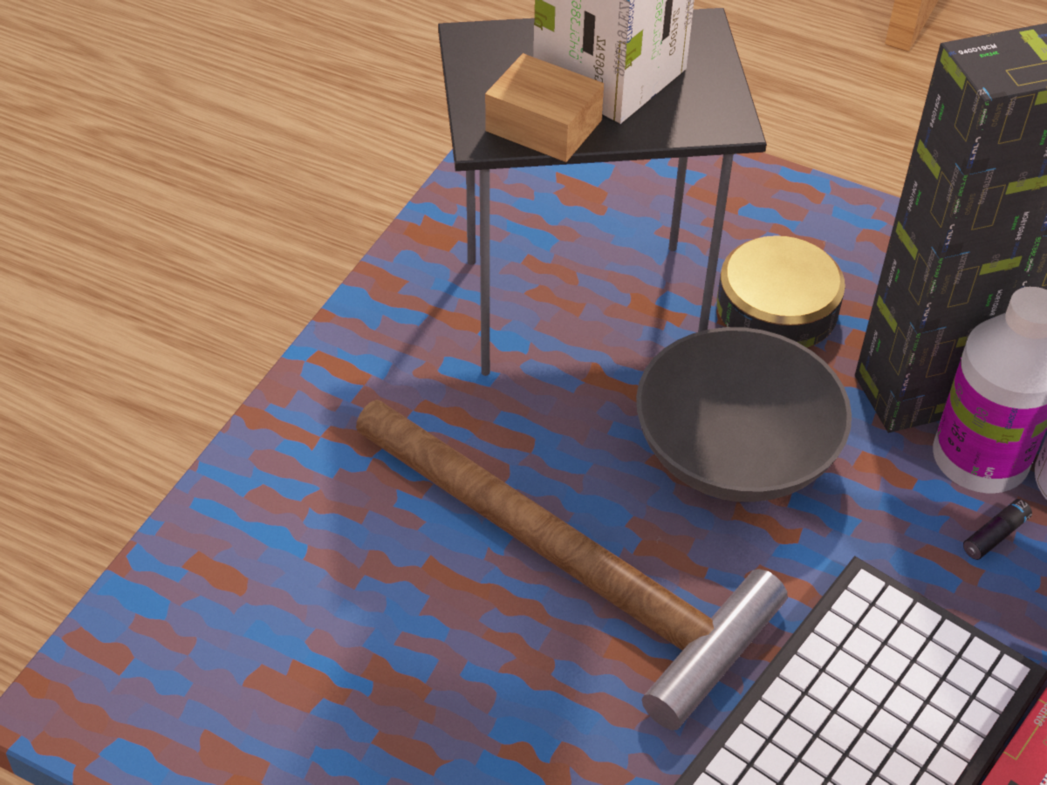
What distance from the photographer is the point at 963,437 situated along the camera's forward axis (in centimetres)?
100.3

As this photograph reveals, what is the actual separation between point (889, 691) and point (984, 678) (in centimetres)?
5.7

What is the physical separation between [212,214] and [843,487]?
4.018 ft

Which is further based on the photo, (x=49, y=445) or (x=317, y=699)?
(x=49, y=445)

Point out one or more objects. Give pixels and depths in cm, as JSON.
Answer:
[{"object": "bottle", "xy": [998, 399], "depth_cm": 96.4}, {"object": "hammer", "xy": [595, 568], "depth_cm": 95.7}]

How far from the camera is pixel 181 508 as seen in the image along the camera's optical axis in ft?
3.315

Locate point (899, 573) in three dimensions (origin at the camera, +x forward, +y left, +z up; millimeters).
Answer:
(986, -230, -111)

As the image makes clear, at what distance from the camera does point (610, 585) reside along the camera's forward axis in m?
0.952

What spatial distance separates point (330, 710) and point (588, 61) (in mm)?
402

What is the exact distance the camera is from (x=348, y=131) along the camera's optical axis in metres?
2.166

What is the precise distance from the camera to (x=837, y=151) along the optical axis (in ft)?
7.066

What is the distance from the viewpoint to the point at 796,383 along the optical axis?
1.054 m

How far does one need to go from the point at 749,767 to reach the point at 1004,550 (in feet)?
0.770

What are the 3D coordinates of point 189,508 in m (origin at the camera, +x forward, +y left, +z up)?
(1.011, 0.209, -0.073)

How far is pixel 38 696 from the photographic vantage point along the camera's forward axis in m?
0.922

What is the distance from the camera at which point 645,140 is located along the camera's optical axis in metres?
0.941

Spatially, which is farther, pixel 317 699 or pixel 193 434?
pixel 193 434

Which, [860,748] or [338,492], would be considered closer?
[860,748]
